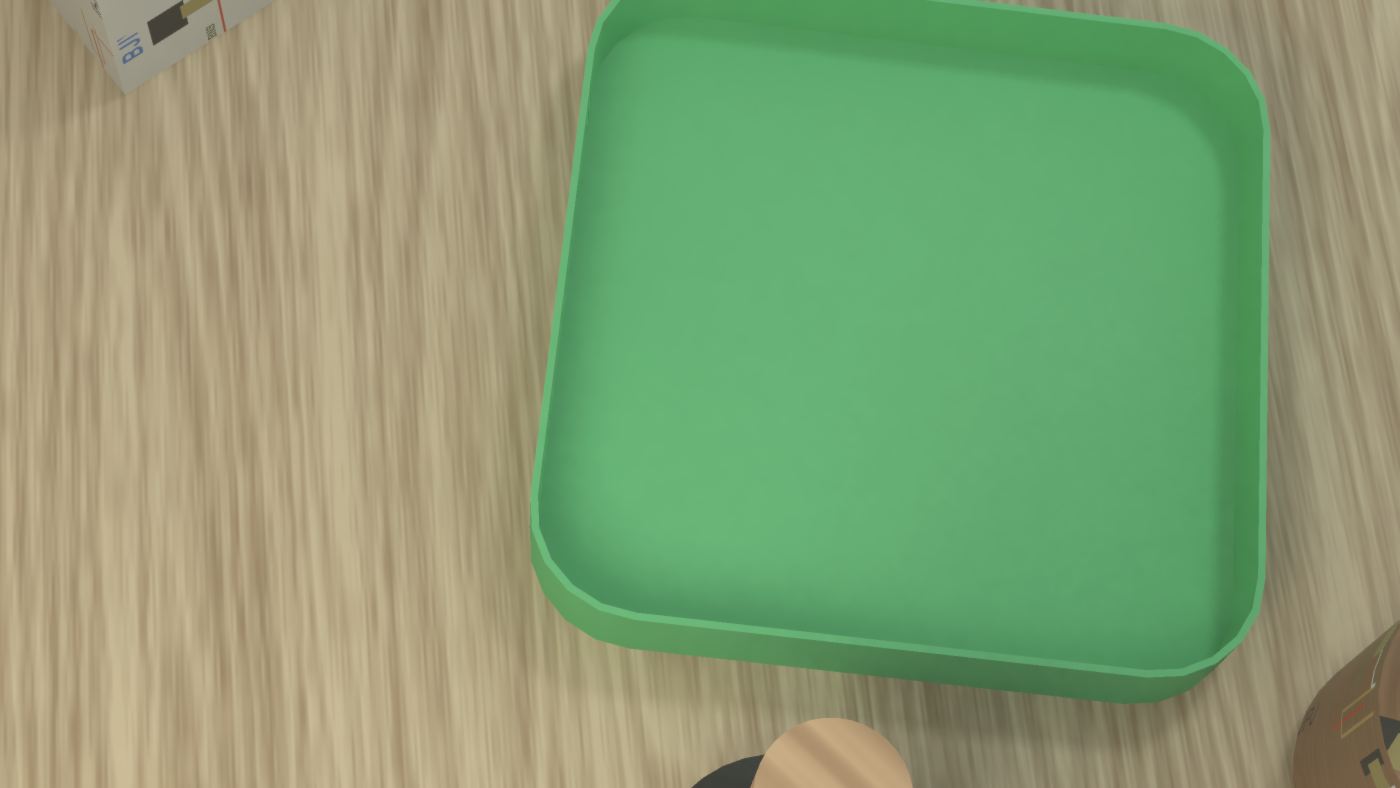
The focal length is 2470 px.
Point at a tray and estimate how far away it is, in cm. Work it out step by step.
Pixel: (911, 345)
Opposite edges: (556, 296), (1267, 376)
Span in the image = sqrt((1267 - 556)**2 + (376 - 296)**2) = 715 px
True span ~ 21.1 cm
Depth = focal length * true span / span in the image = 2470 * 21.1 / 715 = 72.9 cm
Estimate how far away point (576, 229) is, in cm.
75.0
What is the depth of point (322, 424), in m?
0.724
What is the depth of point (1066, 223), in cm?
76.2
